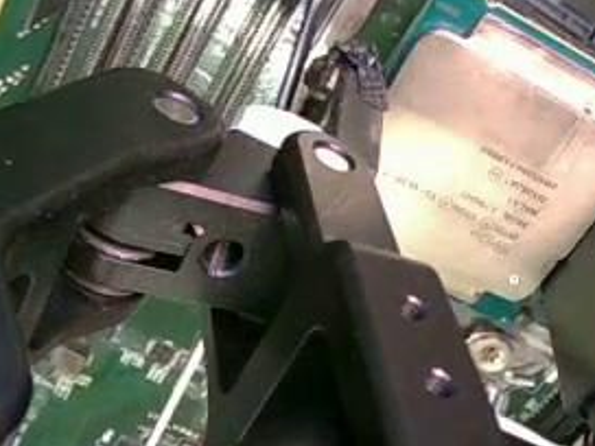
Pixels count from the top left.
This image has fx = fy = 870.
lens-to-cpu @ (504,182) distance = 6.0 inches.
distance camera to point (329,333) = 3.4 inches.
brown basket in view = N.
